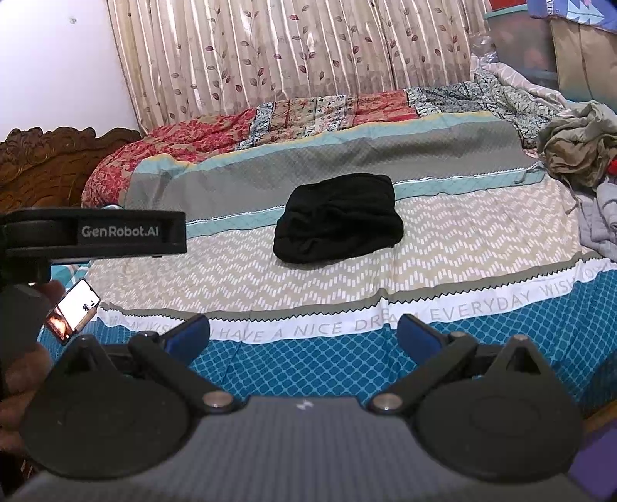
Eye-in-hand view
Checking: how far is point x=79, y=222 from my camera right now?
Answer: Roughly 0.079 m.
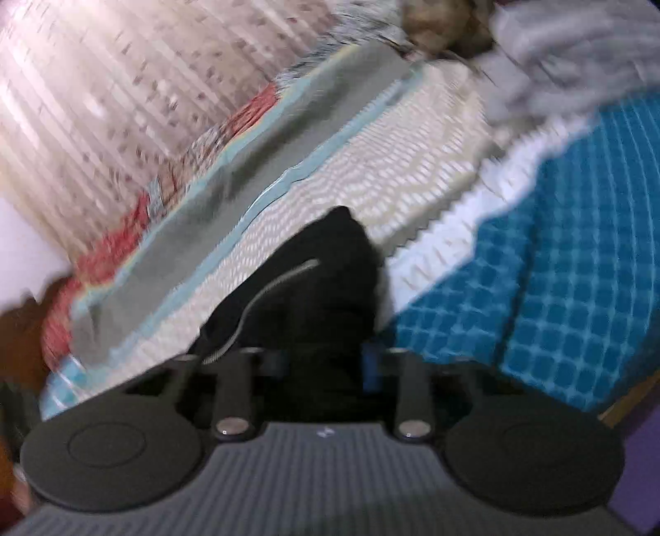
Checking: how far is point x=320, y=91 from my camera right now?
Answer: Roughly 0.610 m.
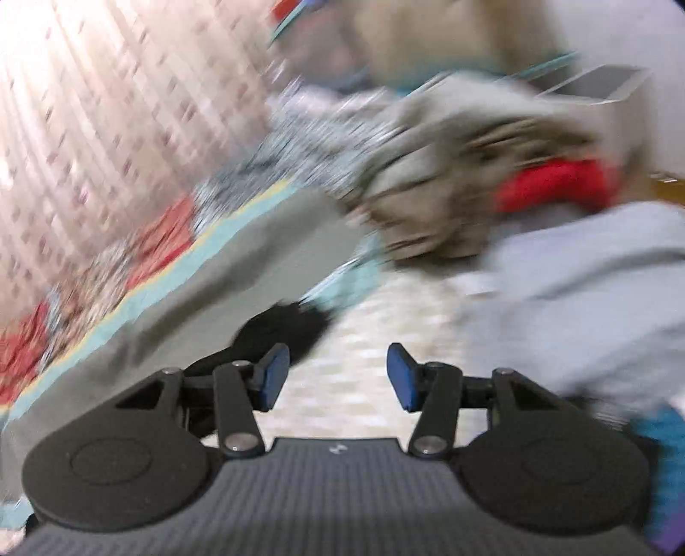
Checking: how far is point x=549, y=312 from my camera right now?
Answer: Roughly 0.184 m.
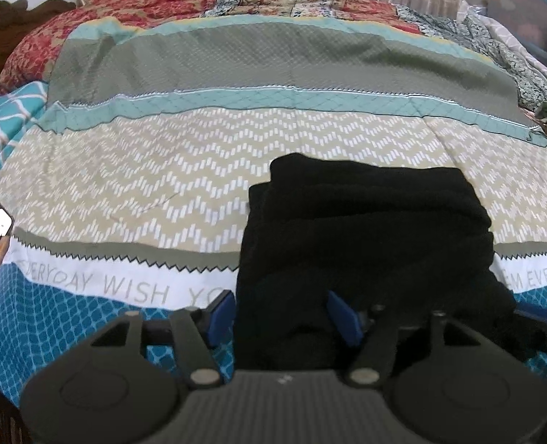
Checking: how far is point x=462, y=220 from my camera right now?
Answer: Roughly 0.163 m.
